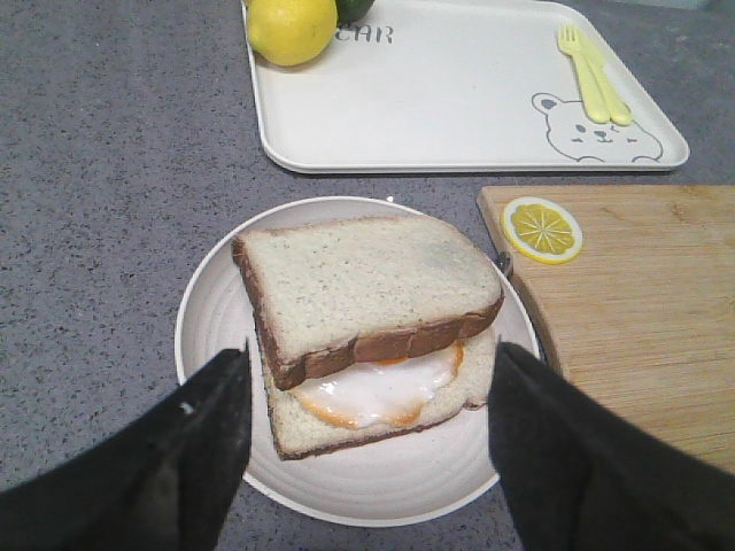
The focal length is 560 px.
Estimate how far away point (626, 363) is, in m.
0.342
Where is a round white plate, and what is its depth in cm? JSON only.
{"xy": [409, 479], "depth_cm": 28.4}
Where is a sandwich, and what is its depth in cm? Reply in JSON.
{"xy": [376, 309], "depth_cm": 28.8}
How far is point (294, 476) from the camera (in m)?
0.272
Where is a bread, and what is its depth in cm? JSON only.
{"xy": [381, 287], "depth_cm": 30.3}
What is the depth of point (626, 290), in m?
0.378
